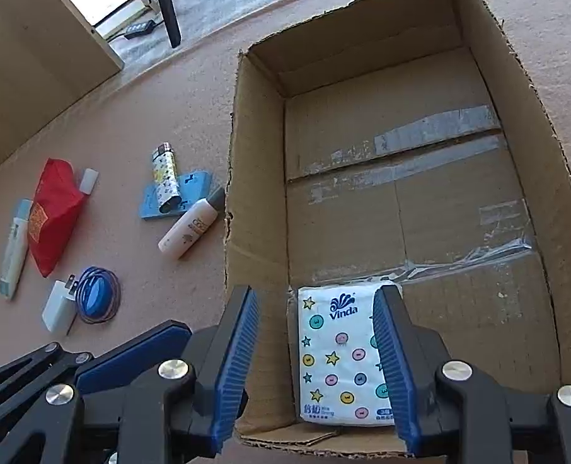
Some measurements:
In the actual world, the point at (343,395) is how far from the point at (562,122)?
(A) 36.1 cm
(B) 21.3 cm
(B) 21.3 cm
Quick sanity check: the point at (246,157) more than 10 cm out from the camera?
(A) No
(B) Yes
(B) Yes
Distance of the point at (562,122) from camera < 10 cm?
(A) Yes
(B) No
(B) No
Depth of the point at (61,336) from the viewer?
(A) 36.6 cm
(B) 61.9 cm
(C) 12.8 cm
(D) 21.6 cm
(A) 36.6 cm
